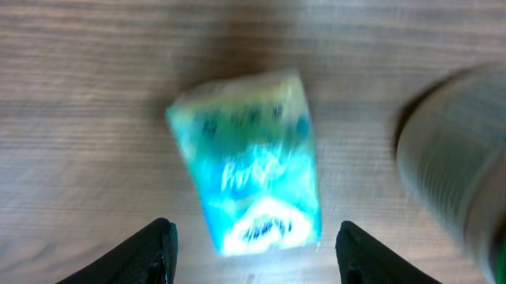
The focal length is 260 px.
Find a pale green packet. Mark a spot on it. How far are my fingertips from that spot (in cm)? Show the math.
Where the fingertips would meet: at (251, 233), depth: about 9.5 cm
Pale green packet: at (239, 121), depth: about 9.0 cm
Forward = object depth - fingertip depth = 9.0 - 9.5 = -0.5 cm
Right of the fingertips: about -0.4 cm
Down from the fingertips: about -4.1 cm
Distance = sqrt(forward^2 + right^2 + down^2) = sqrt((-0.5)^2 + (-0.4)^2 + (-4.1)^2) = 4.1 cm
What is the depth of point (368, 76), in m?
0.108
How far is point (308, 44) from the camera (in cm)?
10.4
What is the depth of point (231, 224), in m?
0.108
